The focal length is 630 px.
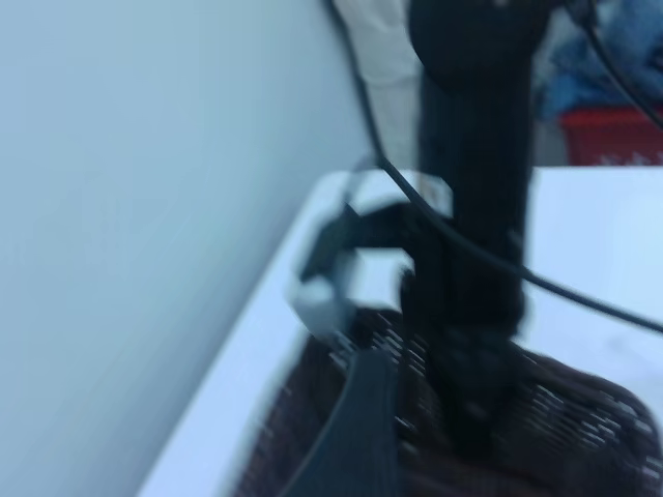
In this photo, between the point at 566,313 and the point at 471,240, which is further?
the point at 566,313

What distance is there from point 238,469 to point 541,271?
39.3 cm

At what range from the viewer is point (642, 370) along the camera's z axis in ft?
1.97

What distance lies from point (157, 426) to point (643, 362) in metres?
0.57

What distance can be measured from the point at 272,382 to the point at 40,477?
0.853 feet

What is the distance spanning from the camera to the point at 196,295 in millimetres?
875

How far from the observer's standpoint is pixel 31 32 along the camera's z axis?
640mm

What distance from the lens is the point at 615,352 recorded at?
0.62 meters

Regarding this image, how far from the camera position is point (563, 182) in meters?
0.79

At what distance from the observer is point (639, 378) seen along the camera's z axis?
595 millimetres

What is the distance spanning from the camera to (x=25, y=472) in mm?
659

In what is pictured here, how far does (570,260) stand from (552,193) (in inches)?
4.39

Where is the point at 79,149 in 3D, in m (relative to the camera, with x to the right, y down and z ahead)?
(-0.282, -0.117, 0.696)

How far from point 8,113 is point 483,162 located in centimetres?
49.8

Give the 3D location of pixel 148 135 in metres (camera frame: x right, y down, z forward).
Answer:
(-0.234, -0.150, 0.786)

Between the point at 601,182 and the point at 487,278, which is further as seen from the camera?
the point at 601,182

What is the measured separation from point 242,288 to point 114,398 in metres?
0.27

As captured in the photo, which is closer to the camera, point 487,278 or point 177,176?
point 487,278

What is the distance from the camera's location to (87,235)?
71.2 cm

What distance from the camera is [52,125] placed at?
26.19 inches

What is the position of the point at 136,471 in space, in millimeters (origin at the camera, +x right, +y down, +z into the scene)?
(-248, 264, 786)
